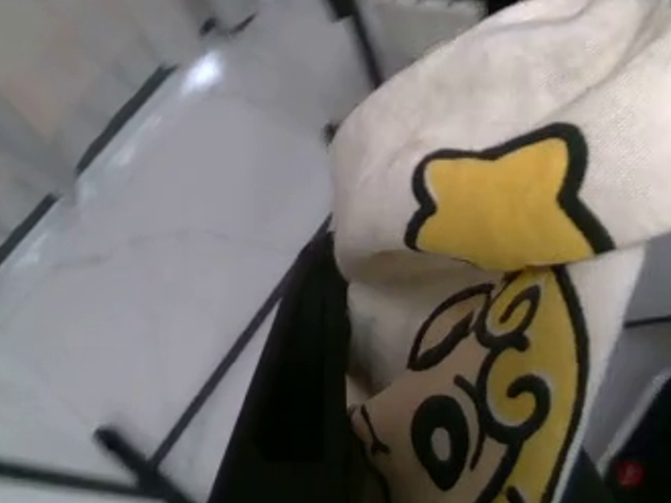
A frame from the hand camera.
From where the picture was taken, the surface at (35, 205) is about 1.43 m away.
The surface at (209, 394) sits 1.18 m from the camera.
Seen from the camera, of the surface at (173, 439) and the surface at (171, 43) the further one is the surface at (171, 43).
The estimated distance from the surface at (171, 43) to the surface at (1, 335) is 0.72 m.
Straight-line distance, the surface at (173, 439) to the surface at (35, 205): 0.63 m.
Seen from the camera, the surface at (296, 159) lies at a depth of 1.36 m.
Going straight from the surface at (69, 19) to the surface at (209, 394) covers 0.80 m.
